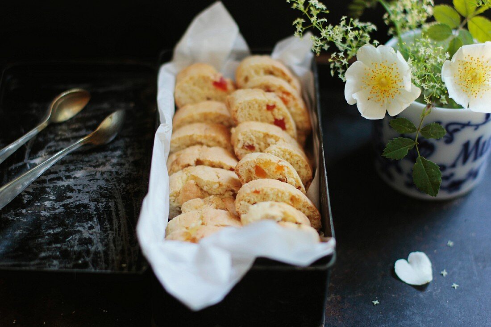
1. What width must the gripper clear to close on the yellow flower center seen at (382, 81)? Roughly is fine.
3 cm
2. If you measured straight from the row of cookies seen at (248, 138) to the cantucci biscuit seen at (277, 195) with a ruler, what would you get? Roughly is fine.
8 cm
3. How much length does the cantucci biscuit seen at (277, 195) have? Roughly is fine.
6 cm
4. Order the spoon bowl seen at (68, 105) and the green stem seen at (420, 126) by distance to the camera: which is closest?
The green stem
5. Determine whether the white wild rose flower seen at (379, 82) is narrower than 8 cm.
Yes
